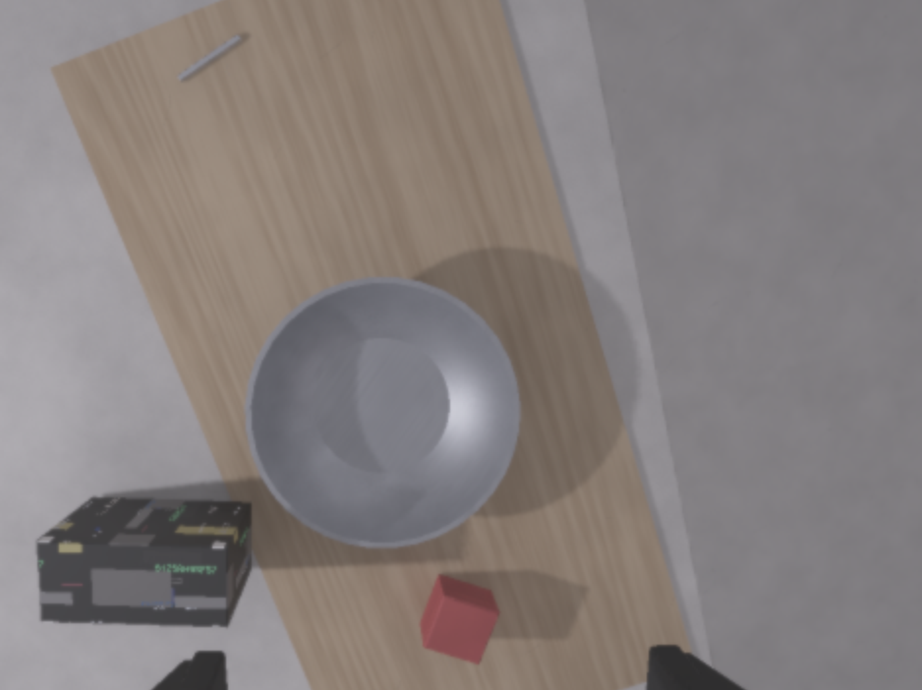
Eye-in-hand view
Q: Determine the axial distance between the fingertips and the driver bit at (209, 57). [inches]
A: About 10.9 inches.
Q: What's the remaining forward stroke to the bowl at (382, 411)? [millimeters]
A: About 272 millimeters.
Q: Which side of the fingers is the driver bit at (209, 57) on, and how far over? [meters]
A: 0.096 meters left.
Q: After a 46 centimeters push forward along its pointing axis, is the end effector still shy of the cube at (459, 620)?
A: No.
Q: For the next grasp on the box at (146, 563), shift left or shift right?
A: Left.
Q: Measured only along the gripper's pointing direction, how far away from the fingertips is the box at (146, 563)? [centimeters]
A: About 19.8 centimeters.
